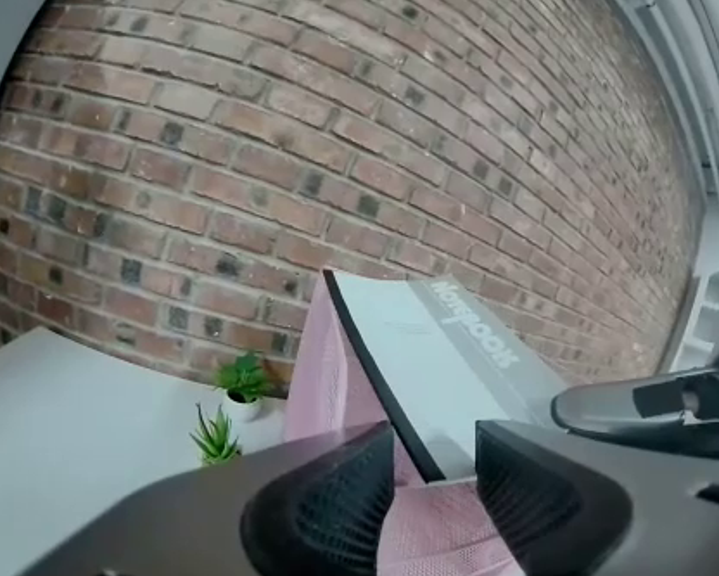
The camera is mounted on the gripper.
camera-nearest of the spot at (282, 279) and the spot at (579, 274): The spot at (282, 279).
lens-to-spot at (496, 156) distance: 19 inches.
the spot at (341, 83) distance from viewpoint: 16 inches.
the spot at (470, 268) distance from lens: 21 inches.
